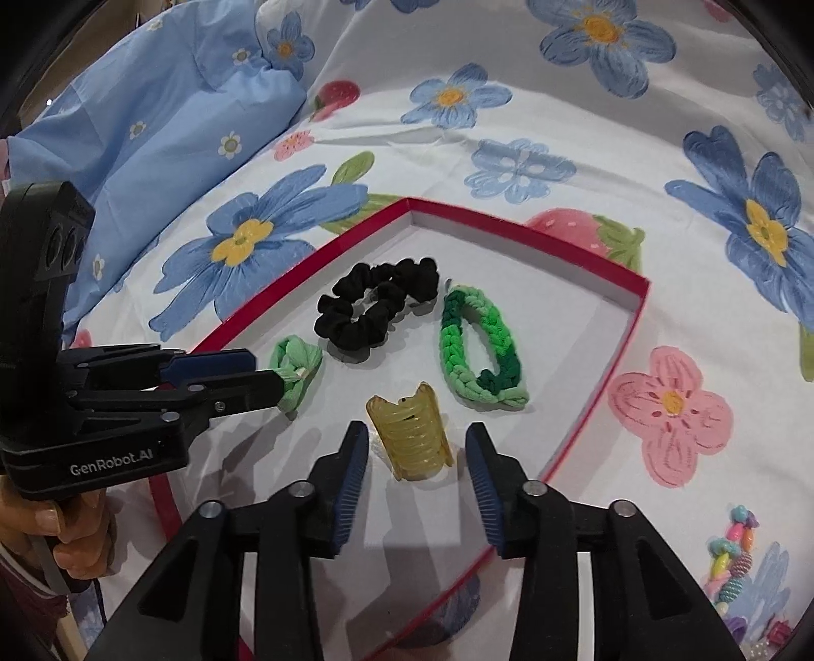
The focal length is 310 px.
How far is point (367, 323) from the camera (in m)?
0.179
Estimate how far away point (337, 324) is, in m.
0.186
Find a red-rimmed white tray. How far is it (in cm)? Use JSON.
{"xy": [572, 306], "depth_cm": 17.7}
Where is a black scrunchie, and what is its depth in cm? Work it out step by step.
Position in the image: (408, 278)
Endpoints: (328, 338), (416, 263)
Size in the image = √((416 - 328)² + (338 - 263)²) = 116 px
Actual size ≈ 7.3 cm
Distance from the camera = focal length · actual size / size in the image = 310 · 7.3 / 116 = 19.5 cm
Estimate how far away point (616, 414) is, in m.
0.132
